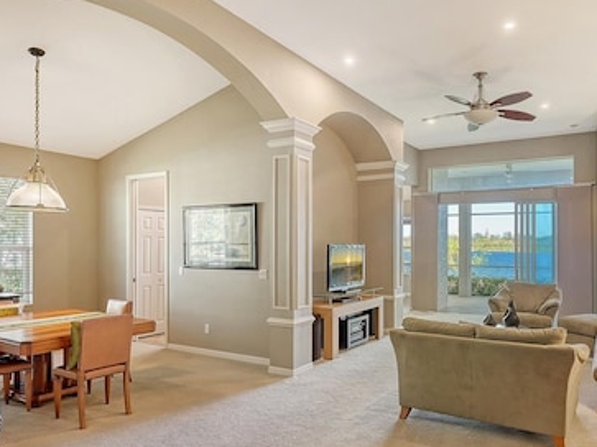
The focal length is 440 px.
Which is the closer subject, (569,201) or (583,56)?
(583,56)

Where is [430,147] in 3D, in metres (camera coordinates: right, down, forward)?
(2.81, -1.61, 9.09)

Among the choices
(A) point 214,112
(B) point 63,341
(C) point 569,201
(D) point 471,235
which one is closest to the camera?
(B) point 63,341

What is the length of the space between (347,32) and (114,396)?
4113 millimetres

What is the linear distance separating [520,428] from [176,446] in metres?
2.43

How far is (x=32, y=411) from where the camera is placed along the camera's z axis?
428 centimetres

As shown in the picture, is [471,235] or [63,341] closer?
[63,341]

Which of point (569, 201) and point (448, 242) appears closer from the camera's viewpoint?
point (569, 201)

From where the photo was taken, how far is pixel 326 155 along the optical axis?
643cm

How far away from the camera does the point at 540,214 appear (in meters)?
7.73

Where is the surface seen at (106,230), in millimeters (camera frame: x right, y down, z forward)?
(-2794, 139, 7457)

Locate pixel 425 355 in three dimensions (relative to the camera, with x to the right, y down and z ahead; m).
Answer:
(0.98, 1.02, 3.25)

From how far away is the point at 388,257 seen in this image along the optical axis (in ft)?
22.0

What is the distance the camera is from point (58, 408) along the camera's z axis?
4.06 metres

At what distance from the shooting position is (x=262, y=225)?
565cm

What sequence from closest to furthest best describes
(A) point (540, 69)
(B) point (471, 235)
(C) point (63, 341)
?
(C) point (63, 341), (A) point (540, 69), (B) point (471, 235)

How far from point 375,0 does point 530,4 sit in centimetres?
131

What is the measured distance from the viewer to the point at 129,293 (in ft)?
23.3

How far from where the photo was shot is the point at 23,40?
4.90 m

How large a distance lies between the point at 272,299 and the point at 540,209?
5599 millimetres

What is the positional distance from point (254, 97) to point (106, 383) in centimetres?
304

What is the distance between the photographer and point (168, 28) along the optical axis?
400 centimetres

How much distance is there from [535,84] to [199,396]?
206 inches
